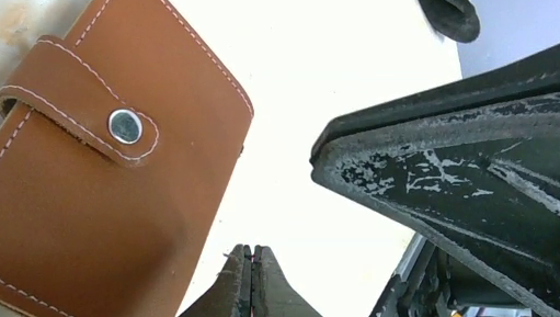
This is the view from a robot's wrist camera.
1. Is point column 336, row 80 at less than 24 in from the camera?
yes
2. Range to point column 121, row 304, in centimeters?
I'd say 12.8 cm.
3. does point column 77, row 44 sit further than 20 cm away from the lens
no
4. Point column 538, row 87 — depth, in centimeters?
9.5 cm, roughly.
